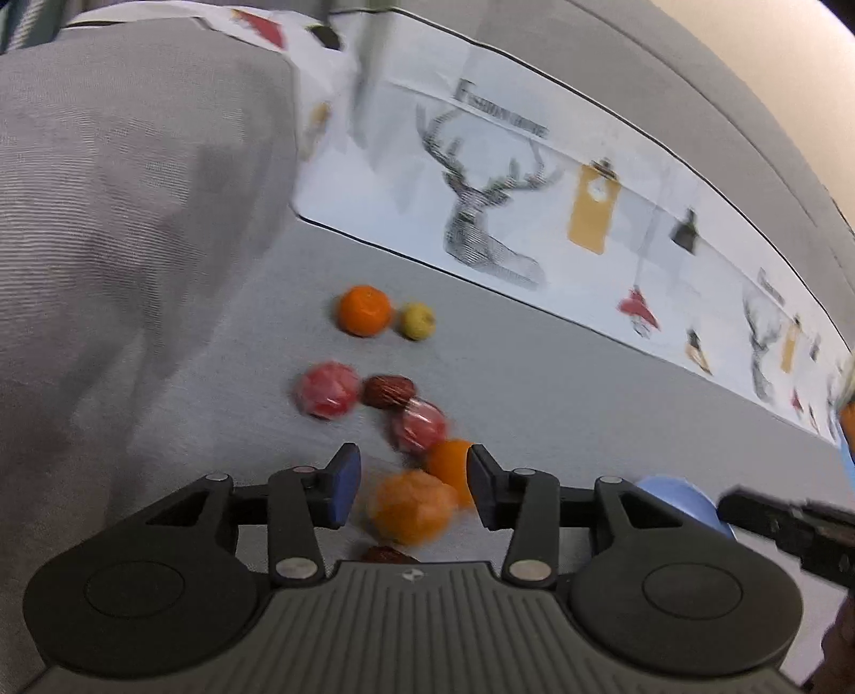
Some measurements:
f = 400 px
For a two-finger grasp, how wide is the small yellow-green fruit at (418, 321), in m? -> 0.028
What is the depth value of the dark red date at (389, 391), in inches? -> 9.3
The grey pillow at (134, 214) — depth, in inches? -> 4.3
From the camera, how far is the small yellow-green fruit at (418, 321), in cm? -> 28.4
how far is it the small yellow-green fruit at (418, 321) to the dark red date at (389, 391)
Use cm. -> 7.0
